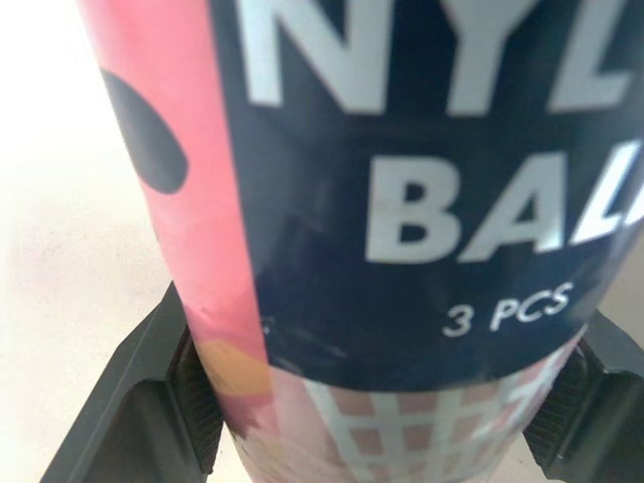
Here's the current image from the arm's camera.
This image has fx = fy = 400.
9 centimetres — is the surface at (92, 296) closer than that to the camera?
no
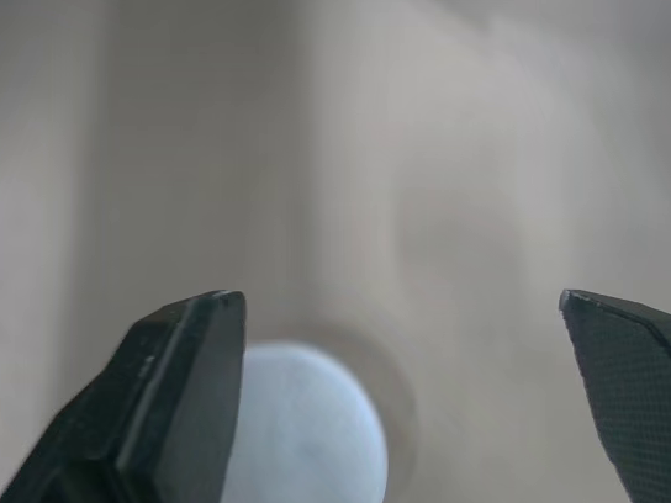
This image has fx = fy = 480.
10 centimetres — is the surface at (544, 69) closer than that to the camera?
no
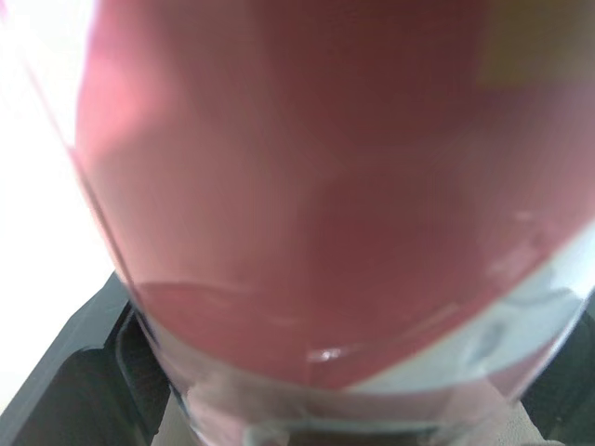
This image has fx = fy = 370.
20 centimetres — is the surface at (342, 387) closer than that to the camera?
yes
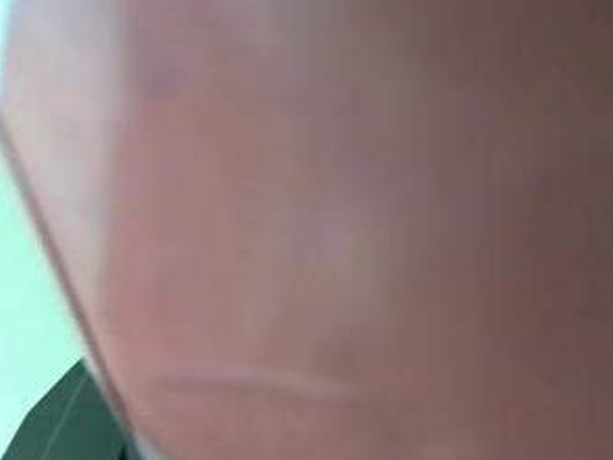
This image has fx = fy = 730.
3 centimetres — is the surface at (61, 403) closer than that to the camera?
no
